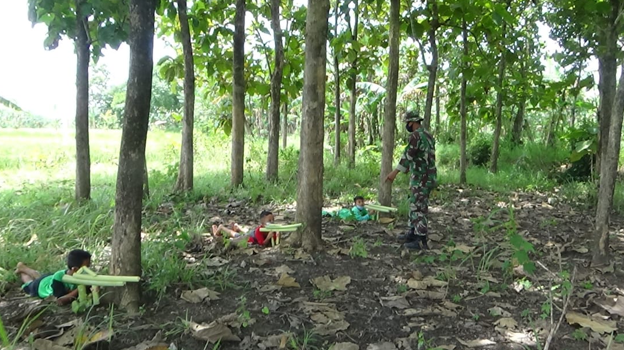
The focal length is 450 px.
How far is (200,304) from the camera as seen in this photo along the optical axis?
3.46 metres

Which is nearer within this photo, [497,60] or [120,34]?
[120,34]

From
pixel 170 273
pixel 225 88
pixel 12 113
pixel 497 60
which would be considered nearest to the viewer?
pixel 170 273

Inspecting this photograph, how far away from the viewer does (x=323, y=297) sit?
12.4 feet

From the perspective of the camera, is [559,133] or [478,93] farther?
[559,133]

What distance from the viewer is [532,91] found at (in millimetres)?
9531

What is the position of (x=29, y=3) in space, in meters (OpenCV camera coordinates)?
(-3.17, -1.93, 5.22)

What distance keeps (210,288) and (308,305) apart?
0.84 m

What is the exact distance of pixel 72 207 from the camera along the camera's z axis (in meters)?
5.96

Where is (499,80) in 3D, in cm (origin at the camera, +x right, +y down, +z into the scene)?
(408, -205, 974)

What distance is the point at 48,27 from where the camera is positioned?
5521 mm

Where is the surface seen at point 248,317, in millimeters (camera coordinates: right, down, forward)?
(-451, 1022, 3235)

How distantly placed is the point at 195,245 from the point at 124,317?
5.78ft

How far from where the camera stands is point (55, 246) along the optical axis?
450cm

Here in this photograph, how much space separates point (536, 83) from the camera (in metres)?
9.74

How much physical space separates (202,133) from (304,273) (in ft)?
45.3

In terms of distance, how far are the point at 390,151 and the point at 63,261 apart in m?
4.55

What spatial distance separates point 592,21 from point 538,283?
341 centimetres

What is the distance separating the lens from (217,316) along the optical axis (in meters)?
3.30

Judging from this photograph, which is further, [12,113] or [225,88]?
[12,113]

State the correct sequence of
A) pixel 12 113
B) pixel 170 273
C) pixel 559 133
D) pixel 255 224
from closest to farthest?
pixel 170 273
pixel 255 224
pixel 559 133
pixel 12 113

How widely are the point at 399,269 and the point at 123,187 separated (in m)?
2.74

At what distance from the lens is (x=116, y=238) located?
10.7 feet
